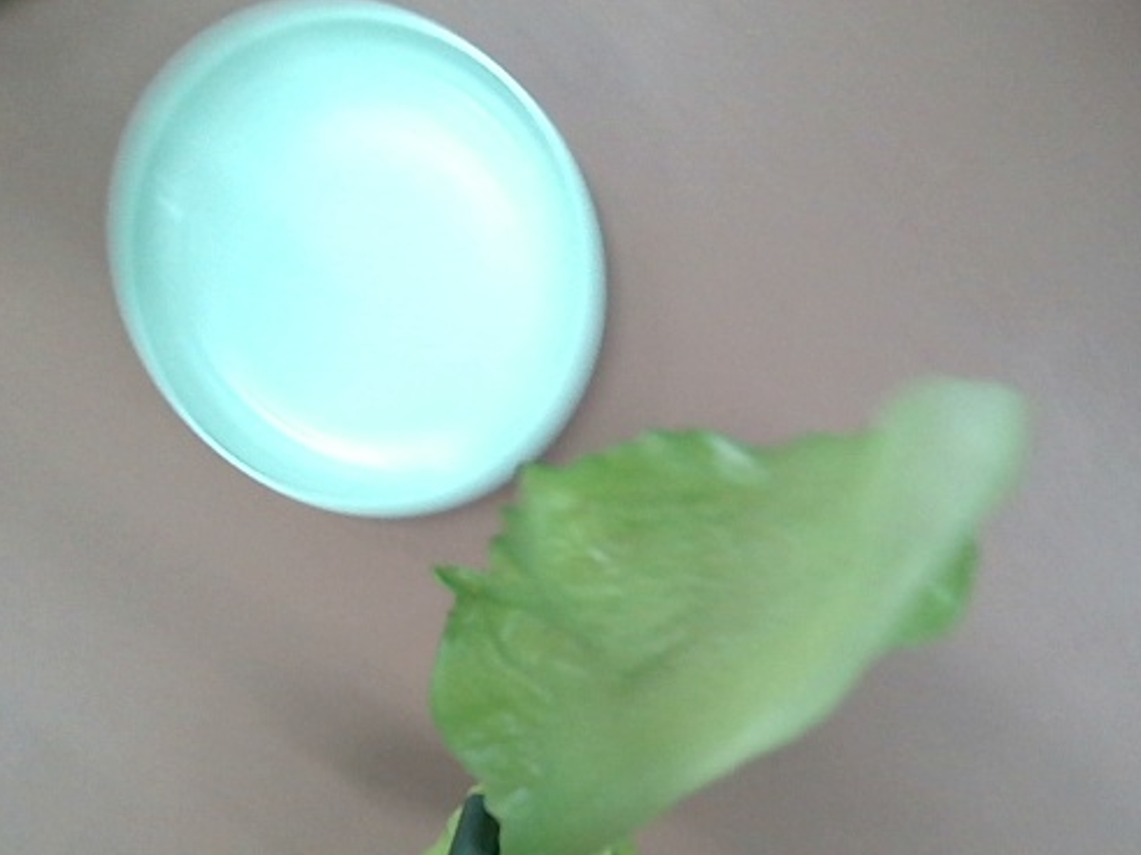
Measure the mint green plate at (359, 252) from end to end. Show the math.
True size ~ 20.7 cm
Edge pixels: (166, 67), (544, 445)
Apparent size = sqrt((544 - 166)**2 + (445 - 67)**2) = 535 px
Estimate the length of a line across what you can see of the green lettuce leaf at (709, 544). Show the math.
True size ~ 6.1 cm
Edge pixels: (655, 434), (803, 731)
Apparent size = sqrt((803 - 655)**2 + (731 - 434)**2) = 332 px
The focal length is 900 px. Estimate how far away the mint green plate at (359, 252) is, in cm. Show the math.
Depth = focal length * true size / apparent size = 900 * 20.7 / 535 = 34.8 cm
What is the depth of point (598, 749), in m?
0.141
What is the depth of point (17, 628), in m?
0.459
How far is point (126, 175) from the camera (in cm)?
35.7
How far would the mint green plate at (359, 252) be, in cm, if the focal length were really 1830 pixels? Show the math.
Depth = focal length * true size / apparent size = 1830 * 20.7 / 535 = 70.8 cm
